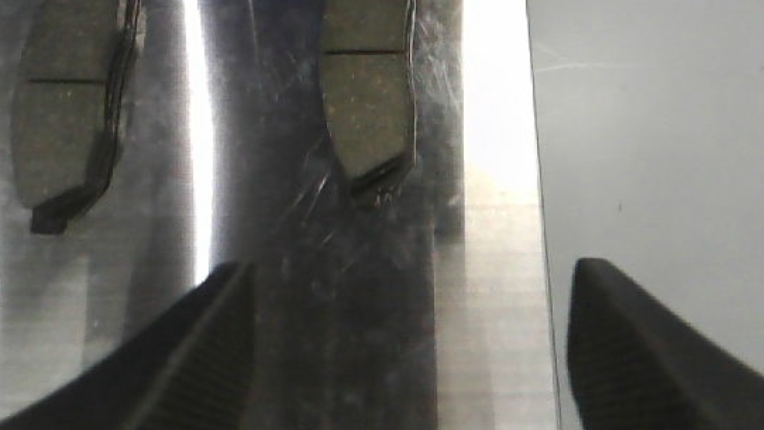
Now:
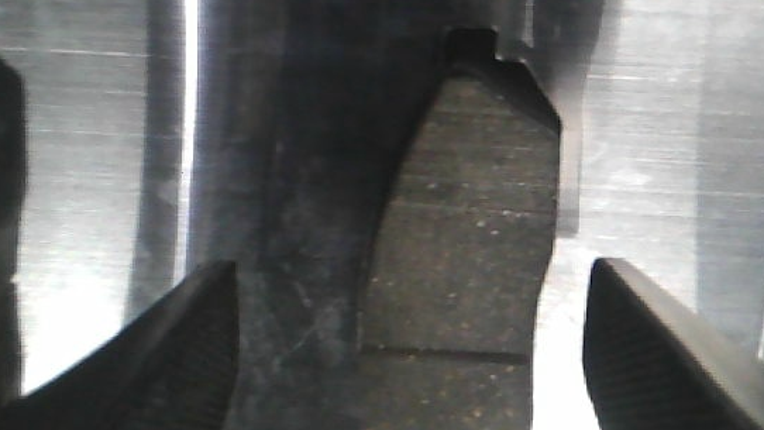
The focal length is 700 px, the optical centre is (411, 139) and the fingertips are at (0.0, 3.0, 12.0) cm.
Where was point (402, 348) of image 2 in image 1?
[340, 50]
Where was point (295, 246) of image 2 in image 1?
[287, 31]
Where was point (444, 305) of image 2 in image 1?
[359, 26]
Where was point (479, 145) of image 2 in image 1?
out of view
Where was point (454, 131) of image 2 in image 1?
out of view
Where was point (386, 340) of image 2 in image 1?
[332, 46]
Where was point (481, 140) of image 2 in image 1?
out of view
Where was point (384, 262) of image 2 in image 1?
[329, 8]
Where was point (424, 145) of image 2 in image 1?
out of view
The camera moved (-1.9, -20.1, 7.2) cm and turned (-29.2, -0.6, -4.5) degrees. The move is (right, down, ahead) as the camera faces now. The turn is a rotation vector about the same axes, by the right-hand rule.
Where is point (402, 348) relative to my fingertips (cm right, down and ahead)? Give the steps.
Same point in image 1: (340, 50)
Lens distortion: small
Without the rotation = (340, 50) rotated by (29.2, 0.6, 4.5) degrees = (357, -384)
Disparity in y = -384 - 348 = -732 px
Pixels from centre = -384 - 139 = -523 px
Depth = (focal length * move down - pixels from centre * move ahead) / disparity = (700 * (-20.1) - (-523) * 7.2) / (-732) = (-14070 - (-3765.6)) / (-732) = -10304.4 / (-732) = 14.1 cm
Right of the camera = (x - centre x) * depth / focal length = (402 - 411) * 14.1 / 700 = -0.2 cm
Down from the camera = (y - centre y) * depth / focal length = (348 - 139) * 14.1 / 700 = 4.2 cm
From the fingertips = (right, down, depth) - fingertips = (-0.2, 4.2, 14.1) - (0.0, 3.0, 12.0) = (-0.2, 1.2, 2.1) cm
Between the fingers? no
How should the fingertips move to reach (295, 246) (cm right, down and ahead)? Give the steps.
Same point in image 1: (287, 31)
Lens distortion: small
Without the rotation = (287, 31) rotated by (29.2, 0.6, 4.5) degrees = (292, -419)
Disparity in y = -419 - 246 = -665 px
Pixels from centre = -419 - 139 = -558 px
Depth = (focal length * move down - pixels from centre * move ahead) / disparity = (700 * (-20.1) - (-558) * 7.2) / (-665) = (-14070 - (-4017.6)) / (-665) = -10052.4 / (-665) = 15.1 cm
Right of the camera = (x - centre x) * depth / focal length = (295 - 411) * 15.1 / 700 = -2.5 cm
Down from the camera = (y - centre y) * depth / focal length = (246 - 139) * 15.1 / 700 = 2.3 cm
From the fingertips = (right, down, depth) - fingertips = (-2.5, 2.3, 15.1) - (0.0, 3.0, 12.0) = (-2.5, -0.7, 3.1) cm
Between the fingers? no
